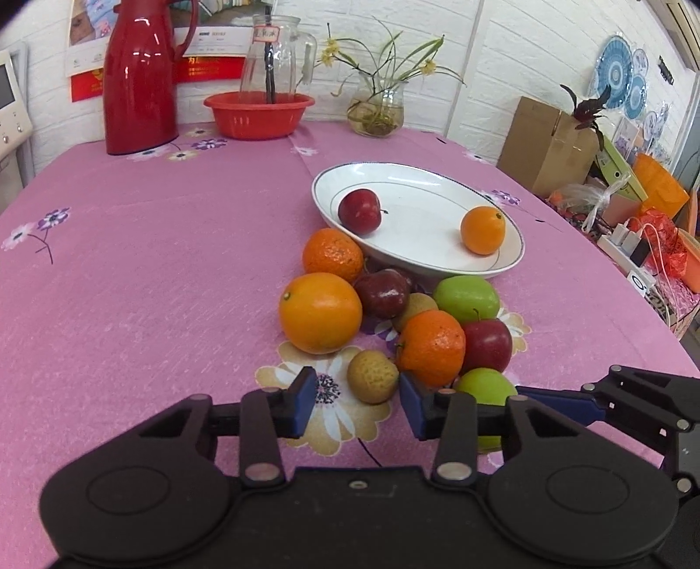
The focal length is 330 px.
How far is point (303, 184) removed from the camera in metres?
0.343

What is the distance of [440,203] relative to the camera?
1.131 ft

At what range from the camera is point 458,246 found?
28.9cm

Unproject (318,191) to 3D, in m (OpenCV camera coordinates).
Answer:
(-0.036, -0.094, 0.272)

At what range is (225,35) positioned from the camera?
0.387m

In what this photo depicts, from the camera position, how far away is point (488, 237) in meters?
0.263

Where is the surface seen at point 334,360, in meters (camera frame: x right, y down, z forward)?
(-0.014, 0.035, 0.183)

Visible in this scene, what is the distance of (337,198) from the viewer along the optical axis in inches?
11.81

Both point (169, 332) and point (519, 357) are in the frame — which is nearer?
point (169, 332)

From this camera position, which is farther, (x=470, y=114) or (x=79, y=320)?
(x=470, y=114)

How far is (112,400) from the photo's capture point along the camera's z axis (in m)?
0.131

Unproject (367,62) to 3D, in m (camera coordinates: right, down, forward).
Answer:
(0.016, -0.478, 0.529)

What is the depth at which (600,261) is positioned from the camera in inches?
14.51

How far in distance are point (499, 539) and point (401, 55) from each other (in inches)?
29.21

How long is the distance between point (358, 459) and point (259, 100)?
51.5 centimetres

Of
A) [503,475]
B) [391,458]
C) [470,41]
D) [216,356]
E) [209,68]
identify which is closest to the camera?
[503,475]

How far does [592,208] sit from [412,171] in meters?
0.624

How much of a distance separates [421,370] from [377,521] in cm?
11.0

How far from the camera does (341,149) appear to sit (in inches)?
18.20

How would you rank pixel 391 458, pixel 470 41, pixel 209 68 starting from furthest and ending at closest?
pixel 470 41 > pixel 209 68 > pixel 391 458

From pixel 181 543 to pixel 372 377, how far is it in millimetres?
124

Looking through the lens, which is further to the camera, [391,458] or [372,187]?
[372,187]

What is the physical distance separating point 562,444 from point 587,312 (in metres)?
0.278
